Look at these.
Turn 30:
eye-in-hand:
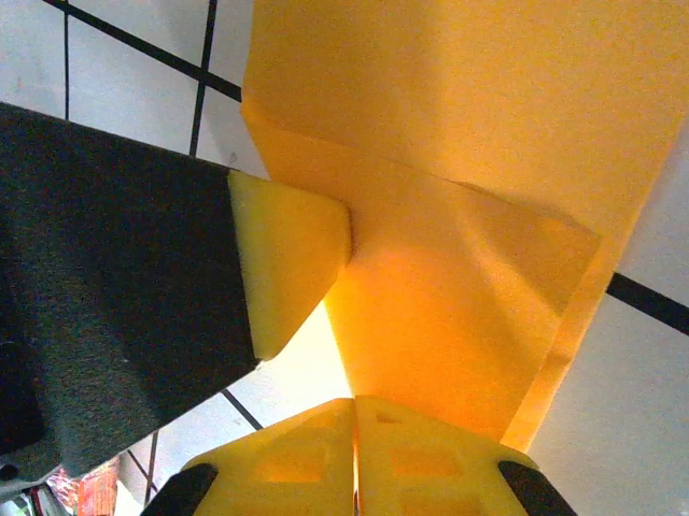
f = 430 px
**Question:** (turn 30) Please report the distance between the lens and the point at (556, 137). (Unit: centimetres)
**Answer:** The camera is 7.3 cm from the point at (556, 137).

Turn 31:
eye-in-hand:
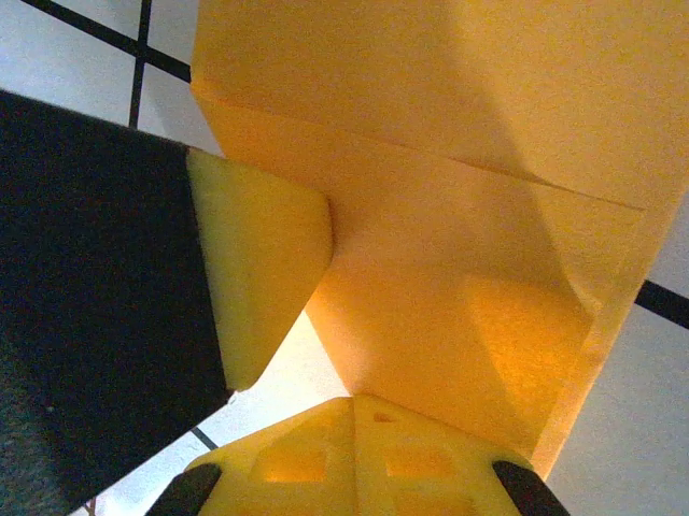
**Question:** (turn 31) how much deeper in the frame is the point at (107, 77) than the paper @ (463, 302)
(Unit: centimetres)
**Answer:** Close to 4.2 cm.

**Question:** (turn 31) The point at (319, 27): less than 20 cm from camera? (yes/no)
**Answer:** Yes

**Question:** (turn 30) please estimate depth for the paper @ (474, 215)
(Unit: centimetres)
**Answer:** About 8.5 cm.

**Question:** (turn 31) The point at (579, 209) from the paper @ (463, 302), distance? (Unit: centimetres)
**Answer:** ~2.5 cm

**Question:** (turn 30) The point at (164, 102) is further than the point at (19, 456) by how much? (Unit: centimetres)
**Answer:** My estimate is 8.4 cm.

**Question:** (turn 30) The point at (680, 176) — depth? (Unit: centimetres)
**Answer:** It's about 6.4 cm away.

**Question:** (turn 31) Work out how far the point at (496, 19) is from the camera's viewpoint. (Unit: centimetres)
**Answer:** Depth: 6.6 cm.

